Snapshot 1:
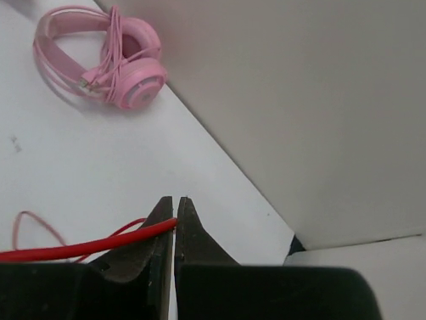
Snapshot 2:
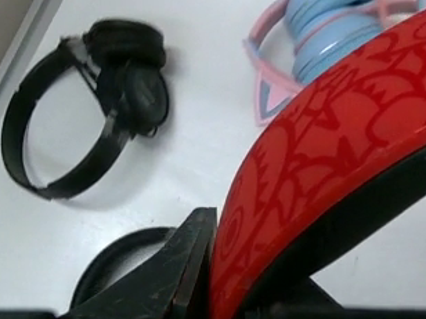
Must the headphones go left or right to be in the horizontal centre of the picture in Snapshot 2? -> Right.
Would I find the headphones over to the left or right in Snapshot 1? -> Left.
